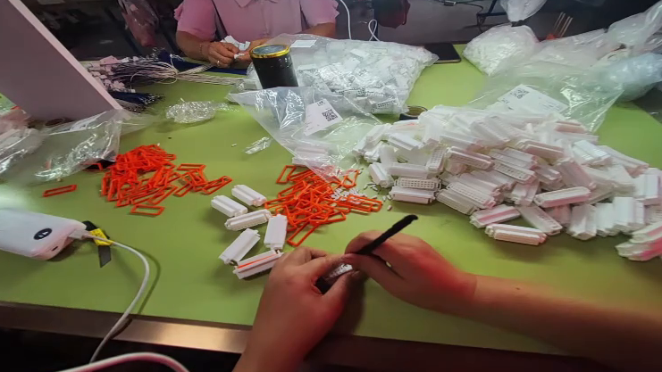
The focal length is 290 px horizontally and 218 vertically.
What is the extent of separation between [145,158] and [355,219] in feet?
1.29

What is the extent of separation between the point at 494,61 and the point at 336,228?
61.3cm

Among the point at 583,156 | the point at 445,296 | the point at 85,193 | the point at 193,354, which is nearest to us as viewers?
the point at 445,296

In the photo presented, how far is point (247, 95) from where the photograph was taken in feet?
1.35

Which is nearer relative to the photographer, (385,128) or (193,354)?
(193,354)

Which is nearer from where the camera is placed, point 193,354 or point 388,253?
point 388,253

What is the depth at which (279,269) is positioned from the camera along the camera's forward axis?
0.29 metres

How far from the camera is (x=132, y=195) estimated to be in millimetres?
455

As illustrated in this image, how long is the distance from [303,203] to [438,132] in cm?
22.7

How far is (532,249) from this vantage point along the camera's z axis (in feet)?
1.07

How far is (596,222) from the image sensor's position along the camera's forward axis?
32.7 centimetres

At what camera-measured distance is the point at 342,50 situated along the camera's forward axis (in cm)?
64.4

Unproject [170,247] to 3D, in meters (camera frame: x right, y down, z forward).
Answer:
(-0.205, 0.104, 0.375)

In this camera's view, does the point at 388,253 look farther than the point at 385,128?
No

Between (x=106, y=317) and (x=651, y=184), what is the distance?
0.66 metres

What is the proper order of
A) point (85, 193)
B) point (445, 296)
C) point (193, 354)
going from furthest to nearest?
point (85, 193), point (193, 354), point (445, 296)

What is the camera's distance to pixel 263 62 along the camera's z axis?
45.8 cm

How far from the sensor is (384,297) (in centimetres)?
29.7

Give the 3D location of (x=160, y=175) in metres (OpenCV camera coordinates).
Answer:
(-0.281, -0.024, 0.480)

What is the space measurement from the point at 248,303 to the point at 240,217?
132 millimetres

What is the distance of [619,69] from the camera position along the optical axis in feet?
1.63

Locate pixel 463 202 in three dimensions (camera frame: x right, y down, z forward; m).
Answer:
(0.166, 0.028, 0.364)

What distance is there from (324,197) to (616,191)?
36.2cm
